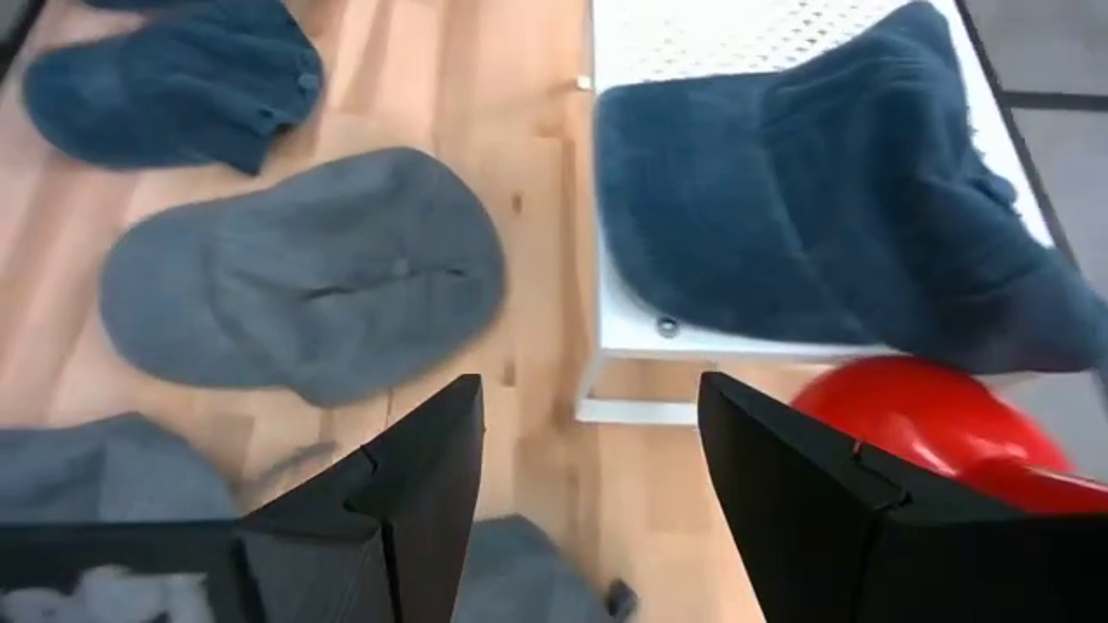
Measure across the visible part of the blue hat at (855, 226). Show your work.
Actual size: about 14.9 cm
Endpoints: (634, 290), (1007, 183)
Apparent size = sqrt((1007 - 634)^2 + (290 - 183)^2) = 388 px
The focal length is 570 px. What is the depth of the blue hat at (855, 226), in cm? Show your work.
Depth = focal length * actual size / apparent size = 570 * 14.9 / 388 = 21.9 cm
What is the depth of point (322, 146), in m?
0.474
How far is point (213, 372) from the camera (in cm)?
37.8
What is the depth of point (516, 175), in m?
0.472
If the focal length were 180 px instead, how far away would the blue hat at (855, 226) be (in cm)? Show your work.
Depth = focal length * actual size / apparent size = 180 * 14.9 / 388 = 6.9 cm
